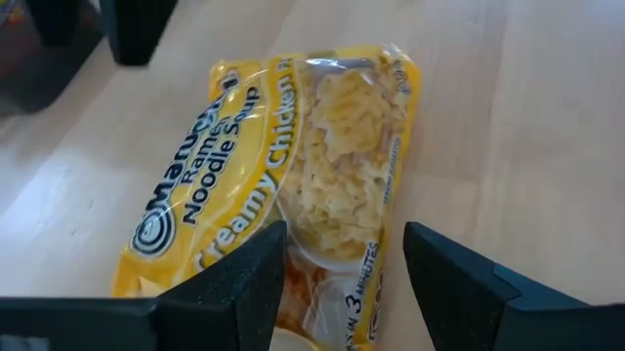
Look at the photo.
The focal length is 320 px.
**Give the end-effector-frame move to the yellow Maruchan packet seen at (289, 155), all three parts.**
left by 0.020m, up by 0.023m, forward by 0.018m

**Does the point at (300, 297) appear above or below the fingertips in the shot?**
below

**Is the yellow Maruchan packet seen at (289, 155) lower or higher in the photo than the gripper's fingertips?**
higher

